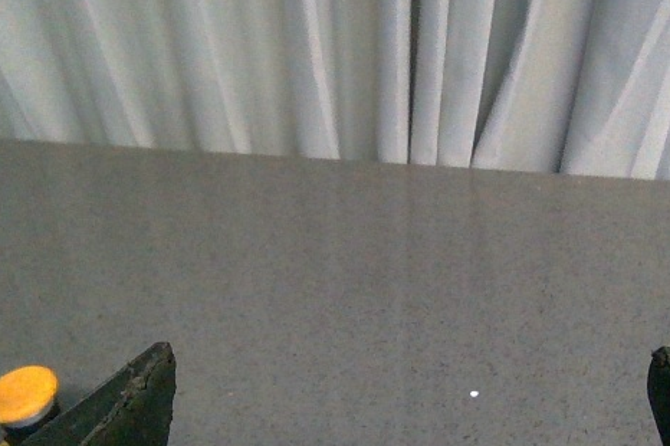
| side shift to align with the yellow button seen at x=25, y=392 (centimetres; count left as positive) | 19.6 |
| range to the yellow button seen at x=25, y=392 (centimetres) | 31.3 |
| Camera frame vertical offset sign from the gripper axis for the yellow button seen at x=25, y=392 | down |
